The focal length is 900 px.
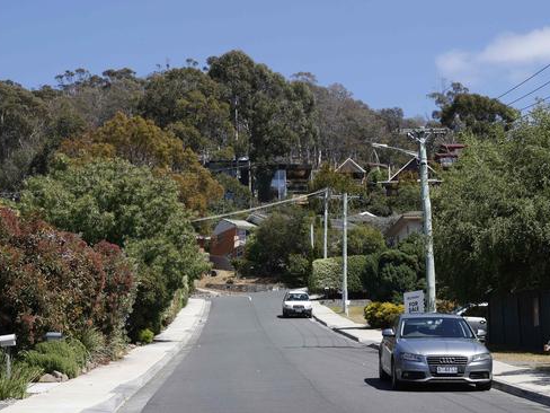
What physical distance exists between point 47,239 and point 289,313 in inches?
1498

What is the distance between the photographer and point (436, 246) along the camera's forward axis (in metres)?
31.1

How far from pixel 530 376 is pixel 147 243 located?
789 inches

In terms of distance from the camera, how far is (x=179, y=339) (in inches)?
1642

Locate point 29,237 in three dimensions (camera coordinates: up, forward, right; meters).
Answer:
(-0.73, 21.24, -5.74)

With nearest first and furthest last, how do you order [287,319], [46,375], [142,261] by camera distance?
[46,375]
[142,261]
[287,319]

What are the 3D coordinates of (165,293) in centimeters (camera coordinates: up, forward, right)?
(-360, 3727, -453)

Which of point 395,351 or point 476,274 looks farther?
point 476,274

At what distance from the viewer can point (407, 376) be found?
17101 millimetres

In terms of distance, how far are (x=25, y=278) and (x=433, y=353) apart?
30.2 feet

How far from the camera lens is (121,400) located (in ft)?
55.9

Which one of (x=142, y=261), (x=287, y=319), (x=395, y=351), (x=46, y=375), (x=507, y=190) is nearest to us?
(x=395, y=351)

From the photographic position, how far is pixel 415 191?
41514 millimetres

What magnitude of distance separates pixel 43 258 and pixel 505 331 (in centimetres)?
1806

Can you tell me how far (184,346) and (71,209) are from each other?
7.55m

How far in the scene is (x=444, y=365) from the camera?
16804 millimetres

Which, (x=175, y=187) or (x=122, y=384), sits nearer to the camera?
(x=122, y=384)

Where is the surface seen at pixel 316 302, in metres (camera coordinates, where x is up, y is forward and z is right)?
(-7.80, 72.82, 3.33)

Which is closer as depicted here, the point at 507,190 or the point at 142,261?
the point at 507,190

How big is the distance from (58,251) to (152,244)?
14319 mm

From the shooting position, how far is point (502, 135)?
31677 millimetres

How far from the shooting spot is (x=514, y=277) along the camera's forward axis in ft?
97.6

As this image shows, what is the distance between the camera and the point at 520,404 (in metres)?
15.3
